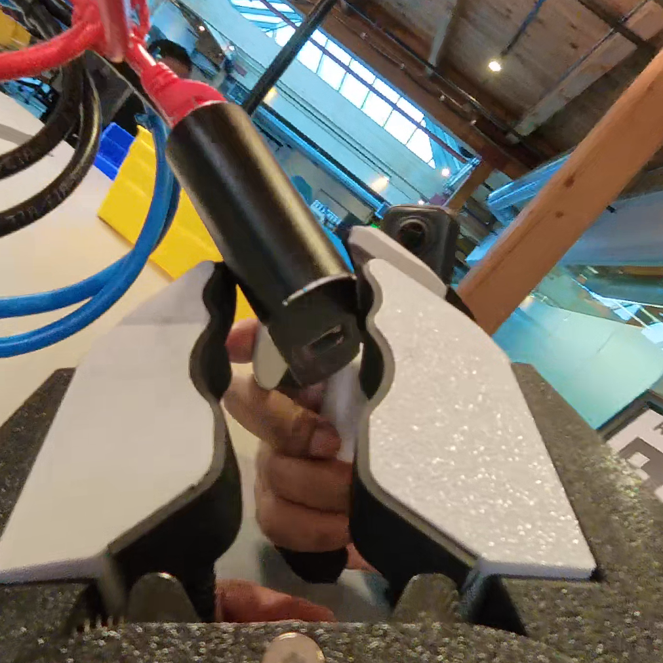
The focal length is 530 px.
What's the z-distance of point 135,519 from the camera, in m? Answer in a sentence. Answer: The depth of point 135,519 is 0.066 meters.
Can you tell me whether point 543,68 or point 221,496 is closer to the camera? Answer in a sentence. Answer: Checking point 543,68 against point 221,496, the one with less depth is point 221,496.
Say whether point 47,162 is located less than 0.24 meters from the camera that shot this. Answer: No
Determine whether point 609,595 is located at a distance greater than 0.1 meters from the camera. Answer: No
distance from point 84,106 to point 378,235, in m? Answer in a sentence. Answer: The distance separating point 84,106 and point 378,235 is roughly 0.096 meters.
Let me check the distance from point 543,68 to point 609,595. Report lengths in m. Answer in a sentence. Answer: From point 543,68 to point 609,595 it is 5.792 meters.
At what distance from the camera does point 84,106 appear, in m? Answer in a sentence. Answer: The distance between the lens and point 84,106 is 0.127 meters.
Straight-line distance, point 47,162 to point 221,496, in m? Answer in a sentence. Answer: Between point 47,162 and point 221,496, the distance is 0.635 meters.
